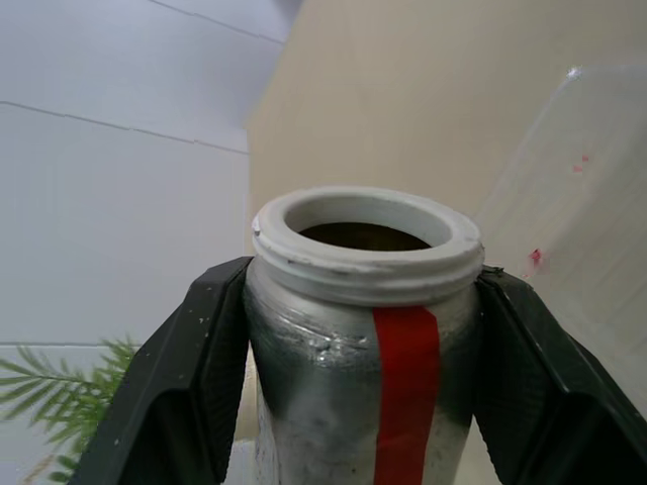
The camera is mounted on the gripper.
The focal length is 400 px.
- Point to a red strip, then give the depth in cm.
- (406, 394), 6.6 centimeters
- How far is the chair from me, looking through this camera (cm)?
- Not found.
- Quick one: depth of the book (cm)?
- No book in view.
